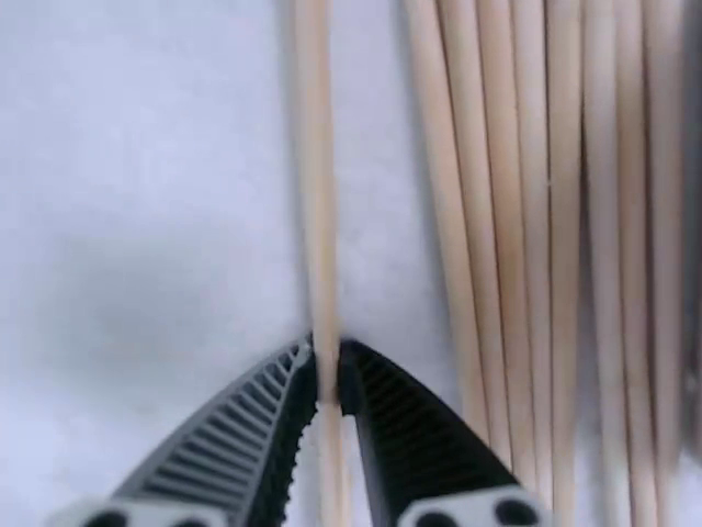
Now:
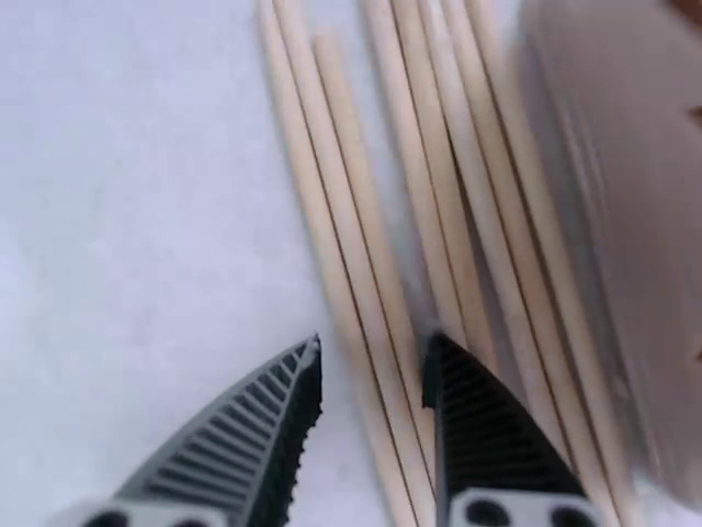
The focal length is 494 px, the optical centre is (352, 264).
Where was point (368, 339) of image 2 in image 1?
[446, 329]
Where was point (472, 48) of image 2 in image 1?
[635, 13]
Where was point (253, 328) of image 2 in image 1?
[322, 311]
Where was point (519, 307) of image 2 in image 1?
[615, 310]
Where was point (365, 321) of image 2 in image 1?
[446, 311]
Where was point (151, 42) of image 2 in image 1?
out of view
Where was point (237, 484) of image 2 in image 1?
on the gripper
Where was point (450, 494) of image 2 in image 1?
on the gripper
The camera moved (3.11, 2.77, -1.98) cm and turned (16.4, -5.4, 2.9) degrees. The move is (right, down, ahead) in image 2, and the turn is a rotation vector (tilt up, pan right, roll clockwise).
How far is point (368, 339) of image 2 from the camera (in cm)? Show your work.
Same point in image 1: (446, 329)
Lens distortion: small
Corrected for the turn = (446, 329) rotated by (-16.4, 5.4, -2.9) degrees = (513, 480)
Parallax in x = 513 - 368 = 145 px
Pixels from centre = 513 - 352 = 161 px
Depth = (focal length * move right - pixels from centre * move ahead) / parallax = (494 * 3.11 - 161 * (-1.98)) / 145 = (1536.34 - (-318.78)) / 145 = 1855.12 / 145 = 12.8 cm
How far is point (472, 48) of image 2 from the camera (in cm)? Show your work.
Same point in image 1: (635, 13)
Lens distortion: small
Corrected for the turn = (635, 13) rotated by (-16.4, 5.4, -2.9) degrees = (658, 149)
Parallax in x = 658 - 472 = 186 px
Pixels from centre = 658 - 352 = 306 px
Depth = (focal length * move right - pixels from centre * move ahead) / parallax = (494 * 3.11 - 306 * (-1.98)) / 186 = (1536.34 - (-605.88)) / 186 = 2142.22 / 186 = 11.5 cm
